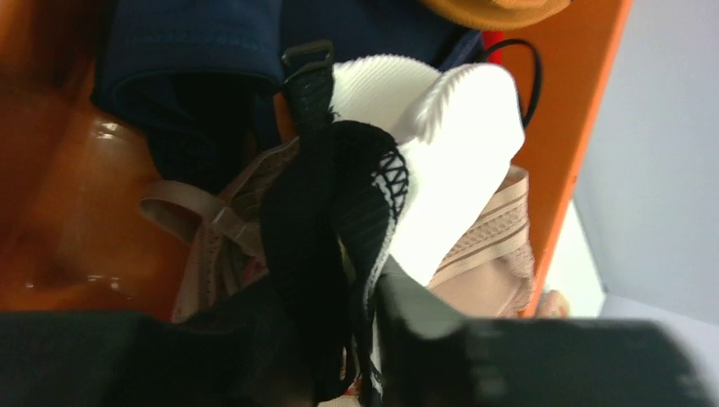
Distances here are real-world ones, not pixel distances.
As the crow flies, the spot at pixel (67, 137) to the spot at pixel (53, 306) is 7.2 centimetres.
The extra depth of the spot at pixel (548, 104) over the spot at pixel (80, 141) is 10.5 centimetres.
The distance between the camera and the spot at pixel (67, 137) comes out to 14.4 centimetres.
The distance between the lens and the spot at pixel (330, 185) is 8.7 centimetres.
The spot at pixel (330, 24) lies at roughly 18.2 centimetres from the camera.
